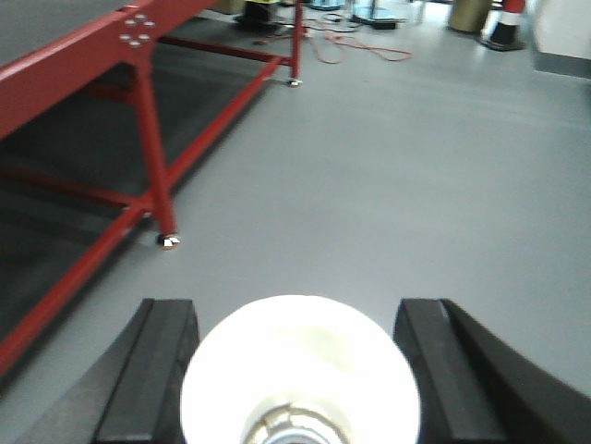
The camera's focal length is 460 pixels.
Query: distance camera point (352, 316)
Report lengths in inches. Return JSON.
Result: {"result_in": 5.1}
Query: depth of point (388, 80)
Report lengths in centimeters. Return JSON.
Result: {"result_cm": 291.2}
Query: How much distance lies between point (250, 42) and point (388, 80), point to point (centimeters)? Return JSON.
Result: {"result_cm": 107.4}
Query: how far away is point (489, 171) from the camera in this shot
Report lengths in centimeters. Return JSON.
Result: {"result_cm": 212.0}
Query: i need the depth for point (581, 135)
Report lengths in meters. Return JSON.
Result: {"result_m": 2.467}
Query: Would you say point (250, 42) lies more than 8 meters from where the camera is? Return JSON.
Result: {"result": false}
